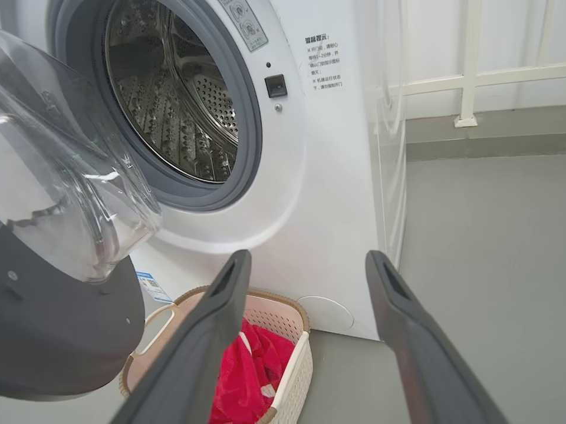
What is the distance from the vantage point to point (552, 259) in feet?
1.927

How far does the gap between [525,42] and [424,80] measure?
33.3cm

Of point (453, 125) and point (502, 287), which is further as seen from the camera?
point (453, 125)

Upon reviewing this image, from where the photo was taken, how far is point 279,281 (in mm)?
513

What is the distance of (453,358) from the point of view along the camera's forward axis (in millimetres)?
61

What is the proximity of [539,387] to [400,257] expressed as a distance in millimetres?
363

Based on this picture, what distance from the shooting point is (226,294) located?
8.7cm

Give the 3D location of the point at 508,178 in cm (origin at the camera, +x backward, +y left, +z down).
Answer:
(-89.0, -72.5, -11.1)

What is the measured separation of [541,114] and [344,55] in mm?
1204

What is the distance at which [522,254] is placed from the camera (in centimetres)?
62.5

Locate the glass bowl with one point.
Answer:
(39, 164)

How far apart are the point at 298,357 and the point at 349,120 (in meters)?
0.327

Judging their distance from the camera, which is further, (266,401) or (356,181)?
(266,401)

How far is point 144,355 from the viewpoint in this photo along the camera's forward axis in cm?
50.8

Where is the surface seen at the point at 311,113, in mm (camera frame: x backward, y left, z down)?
(-321, -31, -106)

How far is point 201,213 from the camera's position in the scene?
1.713 ft

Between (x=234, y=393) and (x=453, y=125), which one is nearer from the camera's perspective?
(x=234, y=393)

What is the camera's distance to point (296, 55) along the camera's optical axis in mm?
294
